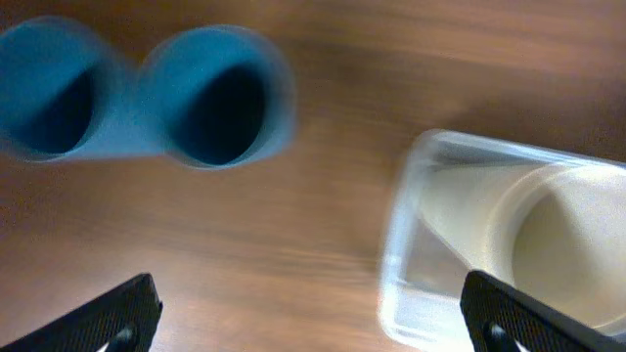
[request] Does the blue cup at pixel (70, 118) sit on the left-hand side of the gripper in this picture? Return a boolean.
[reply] True
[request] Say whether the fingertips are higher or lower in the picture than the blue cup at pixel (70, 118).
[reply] The fingertips are lower in the picture.
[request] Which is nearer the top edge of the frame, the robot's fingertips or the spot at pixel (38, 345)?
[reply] The robot's fingertips are nearer the top of the frame than the spot at pixel (38, 345).
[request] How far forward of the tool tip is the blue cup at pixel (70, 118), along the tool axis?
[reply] Still 197 millimeters.
